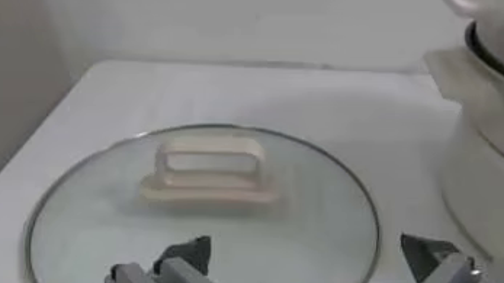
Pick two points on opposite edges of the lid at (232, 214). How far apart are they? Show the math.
Actual size: about 28.2 cm
Endpoints: (26, 263), (361, 184)
Size in the image = sqrt((361 - 26)^2 + (263 - 184)^2) = 344 px
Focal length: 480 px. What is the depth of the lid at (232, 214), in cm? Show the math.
Depth = focal length * actual size / size in the image = 480 * 28.2 / 344 = 39.3 cm
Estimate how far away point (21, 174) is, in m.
0.44
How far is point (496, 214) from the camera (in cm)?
35.4
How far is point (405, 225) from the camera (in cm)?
40.7
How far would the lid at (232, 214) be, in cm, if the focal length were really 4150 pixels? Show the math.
Depth = focal length * actual size / size in the image = 4150 * 28.2 / 344 = 340.2 cm
